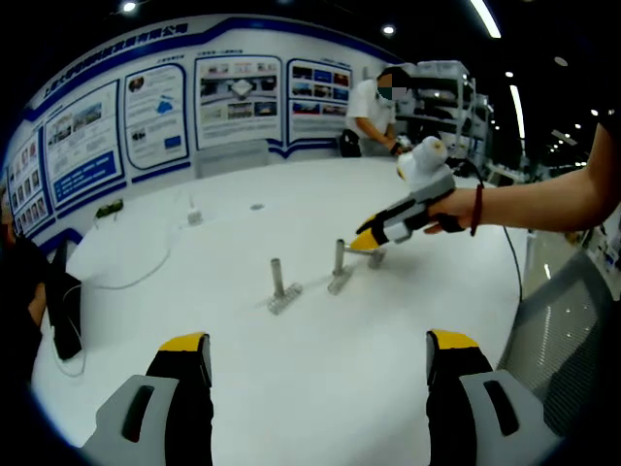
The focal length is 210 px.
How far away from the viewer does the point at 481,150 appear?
2397 mm

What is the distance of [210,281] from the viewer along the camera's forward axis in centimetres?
28.8

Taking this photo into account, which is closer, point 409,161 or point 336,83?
point 409,161

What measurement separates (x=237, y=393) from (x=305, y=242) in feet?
0.941

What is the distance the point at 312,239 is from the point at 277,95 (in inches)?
86.59

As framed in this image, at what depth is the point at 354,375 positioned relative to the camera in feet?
0.557

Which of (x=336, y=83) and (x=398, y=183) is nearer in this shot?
(x=398, y=183)

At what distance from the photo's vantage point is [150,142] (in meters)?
1.372

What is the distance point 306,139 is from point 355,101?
1.170 metres

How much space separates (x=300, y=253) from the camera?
357 mm

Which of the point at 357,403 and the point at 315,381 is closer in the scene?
the point at 357,403

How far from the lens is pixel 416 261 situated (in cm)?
33.2

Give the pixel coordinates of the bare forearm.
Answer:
(543, 199)

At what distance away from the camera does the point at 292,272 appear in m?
0.312

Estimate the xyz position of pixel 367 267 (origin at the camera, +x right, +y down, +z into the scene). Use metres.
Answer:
(0.084, 0.047, 0.322)

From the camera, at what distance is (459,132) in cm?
152.3

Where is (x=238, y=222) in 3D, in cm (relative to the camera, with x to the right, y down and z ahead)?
(-18.1, -3.6, 46.2)

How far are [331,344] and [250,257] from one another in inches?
8.12
